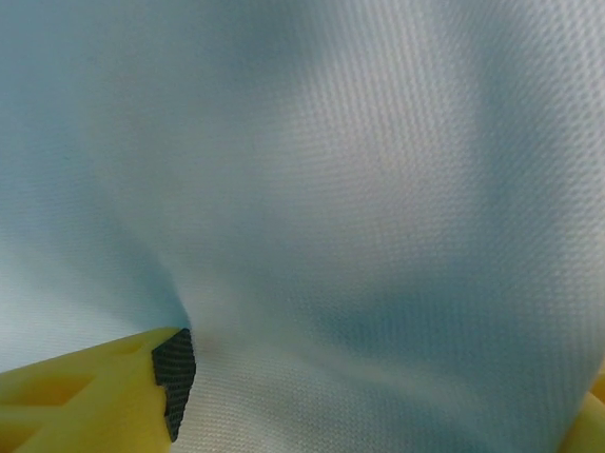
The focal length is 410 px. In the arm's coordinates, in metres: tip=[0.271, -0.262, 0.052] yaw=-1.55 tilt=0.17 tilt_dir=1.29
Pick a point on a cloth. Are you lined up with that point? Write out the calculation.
Cloth: at (371, 165)
Where the gripper would land: (336, 350)
Gap right in the picture: about 0.007 m
Gap up in the picture: about 0.049 m
Picture right, in the arm's axes = (cos(yaw), sin(yaw)) = (cos(-1.55), sin(-1.55)) = (0.021, -1.000)
Picture up, in the arm's axes = (-sin(yaw), cos(yaw)) = (1.000, 0.021)
Move = gap right * picture right + gap up * picture up = 0.007 * (0.021, -1.000) + 0.049 * (1.000, 0.021) = (0.049, -0.006) m
Goal = tip + move = (0.271, -0.262) + (0.049, -0.006) = (0.320, -0.268) m
Length of the move = sqrt(0.049^2 + (-0.006)^2) = 0.049 m
Lined up (within 0.02 m)? 0.049 >= 0.02, so no
